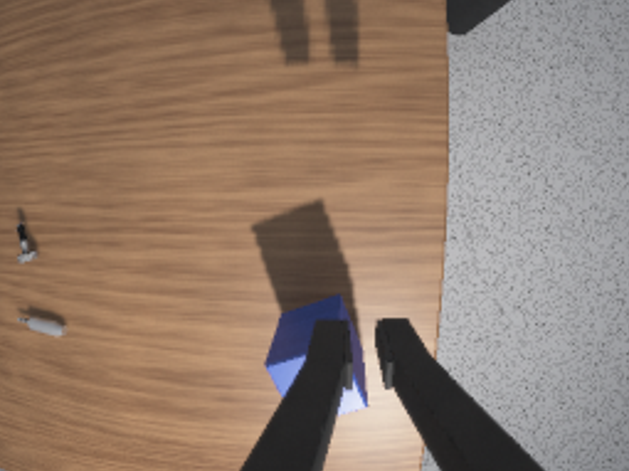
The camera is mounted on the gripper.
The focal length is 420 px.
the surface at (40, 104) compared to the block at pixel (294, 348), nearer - The block at pixel (294, 348)
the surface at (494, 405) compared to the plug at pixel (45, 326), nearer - The plug at pixel (45, 326)
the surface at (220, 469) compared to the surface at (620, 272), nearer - The surface at (220, 469)
